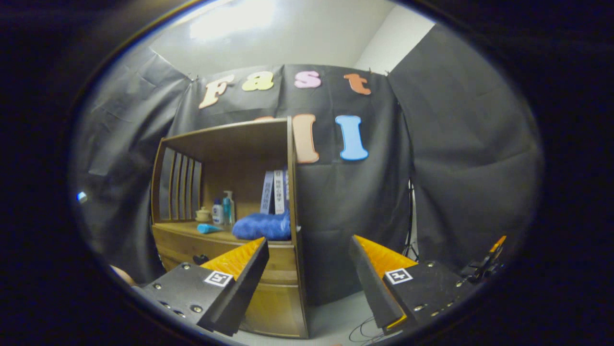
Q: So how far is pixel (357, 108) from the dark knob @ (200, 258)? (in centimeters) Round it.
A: 116 centimetres
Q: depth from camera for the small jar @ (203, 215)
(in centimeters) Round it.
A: 60 centimetres
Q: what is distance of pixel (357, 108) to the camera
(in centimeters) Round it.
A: 90 centimetres
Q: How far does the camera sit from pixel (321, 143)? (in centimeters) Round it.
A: 84 centimetres
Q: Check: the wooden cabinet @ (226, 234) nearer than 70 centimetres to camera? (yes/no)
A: yes
